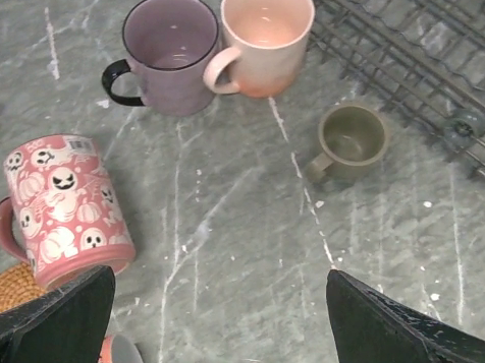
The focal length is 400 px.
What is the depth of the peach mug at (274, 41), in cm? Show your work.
True size ≈ 8.1 cm
Edge pixels: (223, 28), (305, 49)
Apparent size = √((305 - 223)² + (49 - 28)²) = 85 px
Distance from the camera = focal length × true size / apparent size = 400 × 8.1 / 85 = 38.1 cm
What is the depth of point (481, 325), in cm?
37.5
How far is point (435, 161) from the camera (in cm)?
42.3
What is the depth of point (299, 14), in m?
0.387
